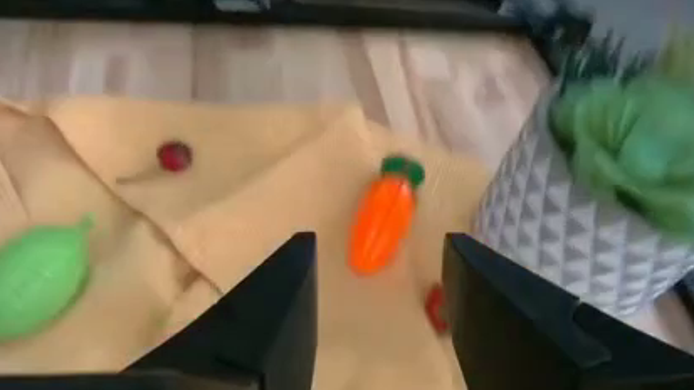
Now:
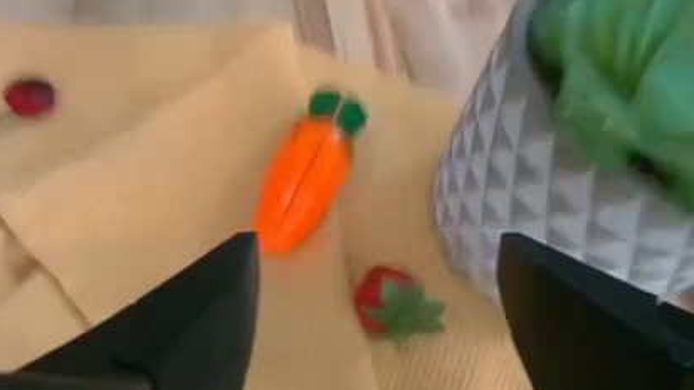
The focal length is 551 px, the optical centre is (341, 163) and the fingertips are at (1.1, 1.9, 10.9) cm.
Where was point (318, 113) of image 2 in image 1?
[390, 171]
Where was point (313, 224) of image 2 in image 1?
[392, 251]
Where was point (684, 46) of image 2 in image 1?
[646, 128]
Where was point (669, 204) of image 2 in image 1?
[643, 223]
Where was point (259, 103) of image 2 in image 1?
[344, 163]
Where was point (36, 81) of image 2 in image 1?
[178, 143]
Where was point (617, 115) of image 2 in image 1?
[609, 167]
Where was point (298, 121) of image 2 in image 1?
[375, 177]
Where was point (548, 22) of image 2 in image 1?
[563, 113]
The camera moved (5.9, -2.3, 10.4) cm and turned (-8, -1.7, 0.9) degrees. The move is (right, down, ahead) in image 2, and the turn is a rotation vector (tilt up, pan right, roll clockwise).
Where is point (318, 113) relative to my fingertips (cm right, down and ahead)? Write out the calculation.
Same point in image 1: (390, 171)
Lens distortion: small
Without the rotation = (390, 171) rotated by (8, 1.7, -0.9) degrees = (407, 93)
Parallax in x = 407 − 318 = 89 px
Pixels from centre = 407 − 341 = 66 px
Depth = (focal length × move right − pixels from centre × move ahead) / parallax = (551 × 5.9 − 66 × 10.4) / 89 = (3250.9 − 686.4) / 89 = 2564.5 / 89 = 28.8 cm
Right of the camera = (x − centre x) × depth / focal length = (318 − 341) × 28.8 / 551 = -1.2 cm
Down from the camera = (y − centre y) × depth / focal length = (113 − 163) × 28.8 / 551 = -2.6 cm
Offset = (right, down, depth) − fingertips = (-1.2, -2.6, 28.8) − (1.1, 1.9, 10.9) = (-2.3, -4.5, 17.9) cm
Between the fingers? no
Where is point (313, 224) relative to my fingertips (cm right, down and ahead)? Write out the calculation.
Same point in image 1: (392, 251)
Lens distortion: small
Without the rotation = (392, 251) rotated by (8, 1.7, -0.9) degrees = (409, 173)
Parallax in x = 409 − 313 = 96 px
Pixels from centre = 409 − 341 = 68 px
Depth = (focal length × move right − pixels from centre × move ahead) / parallax = (551 × 5.9 − 68 × 10.4) / 96 = (3250.9 − 707.2) / 96 = 2543.7 / 96 = 26.5 cm
Right of the camera = (x − centre x) × depth / focal length = (313 − 341) × 26.5 / 551 = -1.3 cm
Down from the camera = (y − centre y) × depth / focal length = (224 − 163) × 26.5 / 551 = 2.9 cm
Offset = (right, down, depth) − fingertips = (-1.3, 2.9, 26.5) − (1.1, 1.9, 10.9) = (-2.4, 1.0, 15.6) cm
Between the fingers? no
